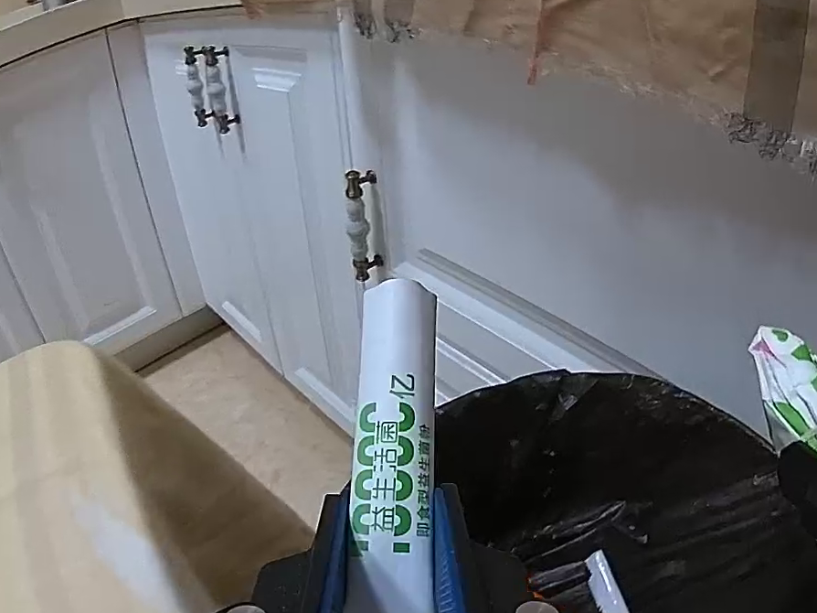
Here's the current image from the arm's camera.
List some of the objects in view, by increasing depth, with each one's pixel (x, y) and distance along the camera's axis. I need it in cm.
- white cabinet: [261, 201], 70.9 cm
- white cabinet: [125, 42], 75.6 cm

